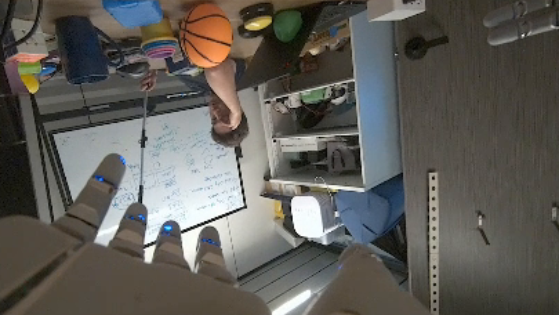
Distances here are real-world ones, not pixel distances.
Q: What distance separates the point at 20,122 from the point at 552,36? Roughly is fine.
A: About 1.7 metres.
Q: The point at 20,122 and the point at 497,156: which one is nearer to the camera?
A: The point at 20,122.
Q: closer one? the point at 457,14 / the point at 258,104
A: The point at 457,14.
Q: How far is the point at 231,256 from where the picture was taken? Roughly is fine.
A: About 2.5 metres.
